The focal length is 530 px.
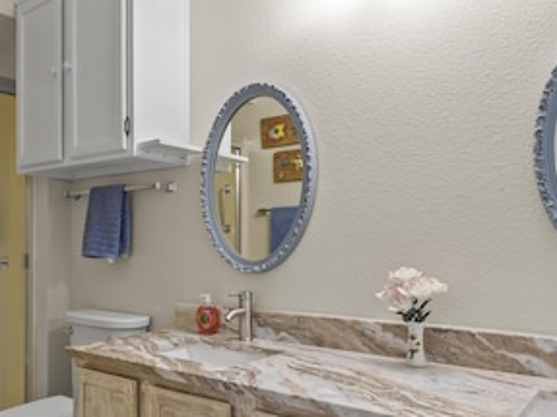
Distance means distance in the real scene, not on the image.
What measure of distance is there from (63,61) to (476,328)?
1.79 meters

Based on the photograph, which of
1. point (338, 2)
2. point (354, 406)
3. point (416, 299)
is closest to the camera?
point (354, 406)

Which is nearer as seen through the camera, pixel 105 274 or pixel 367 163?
pixel 367 163

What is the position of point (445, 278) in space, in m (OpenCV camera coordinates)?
(0.46, 0.21, 1.60)

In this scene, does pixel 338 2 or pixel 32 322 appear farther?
pixel 32 322

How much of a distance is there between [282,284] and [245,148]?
1.69 feet

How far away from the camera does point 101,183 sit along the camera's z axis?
7.89 feet

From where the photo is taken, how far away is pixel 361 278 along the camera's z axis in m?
1.72

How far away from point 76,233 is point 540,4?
2048 mm

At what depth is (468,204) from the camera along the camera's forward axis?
1.58 metres

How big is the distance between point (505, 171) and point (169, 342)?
3.81 feet

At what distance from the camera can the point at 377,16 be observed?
1759mm

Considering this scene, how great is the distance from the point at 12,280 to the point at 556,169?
231 centimetres

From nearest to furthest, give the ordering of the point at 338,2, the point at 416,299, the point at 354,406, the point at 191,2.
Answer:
1. the point at 354,406
2. the point at 416,299
3. the point at 338,2
4. the point at 191,2

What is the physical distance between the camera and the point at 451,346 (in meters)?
1.56

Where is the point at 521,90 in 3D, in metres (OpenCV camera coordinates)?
(0.61, -0.30, 1.54)

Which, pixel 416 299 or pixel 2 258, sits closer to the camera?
pixel 416 299

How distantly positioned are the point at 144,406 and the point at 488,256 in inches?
41.0

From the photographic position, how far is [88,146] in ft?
6.55

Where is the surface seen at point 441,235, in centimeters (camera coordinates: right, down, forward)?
(45, 9, 161)

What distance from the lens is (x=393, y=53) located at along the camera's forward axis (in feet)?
5.66

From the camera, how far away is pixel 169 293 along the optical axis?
2133 millimetres

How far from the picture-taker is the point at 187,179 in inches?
83.6
